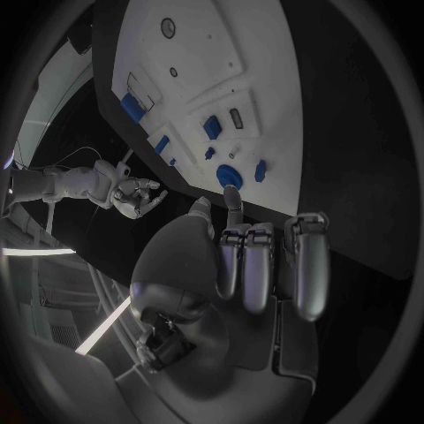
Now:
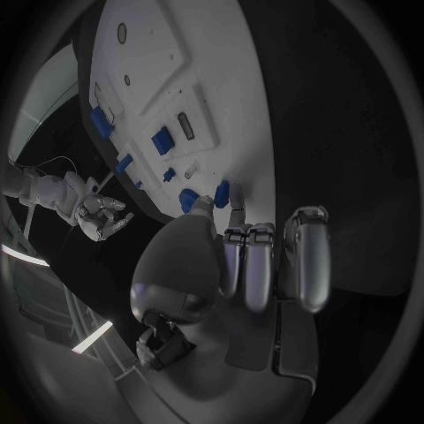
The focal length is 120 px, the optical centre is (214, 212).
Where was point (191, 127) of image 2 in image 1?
[241, 120]
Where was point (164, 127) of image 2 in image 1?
[214, 116]
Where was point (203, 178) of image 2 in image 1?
[243, 157]
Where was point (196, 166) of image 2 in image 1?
[238, 147]
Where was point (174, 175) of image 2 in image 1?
[214, 153]
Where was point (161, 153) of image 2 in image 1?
[211, 138]
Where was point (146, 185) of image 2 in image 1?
[180, 162]
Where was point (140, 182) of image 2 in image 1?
[173, 160]
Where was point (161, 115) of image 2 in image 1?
[212, 107]
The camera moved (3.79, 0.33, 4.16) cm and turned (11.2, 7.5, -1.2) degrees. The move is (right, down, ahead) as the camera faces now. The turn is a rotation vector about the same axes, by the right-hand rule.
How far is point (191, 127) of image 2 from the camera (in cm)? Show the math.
Match in image 1: (241, 120)
Lens distortion: too large to triangulate
Depth ≈ 10.3 cm
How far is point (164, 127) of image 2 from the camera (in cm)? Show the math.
Match in image 1: (214, 116)
Lens distortion: too large to triangulate
Depth ≈ 11.6 cm
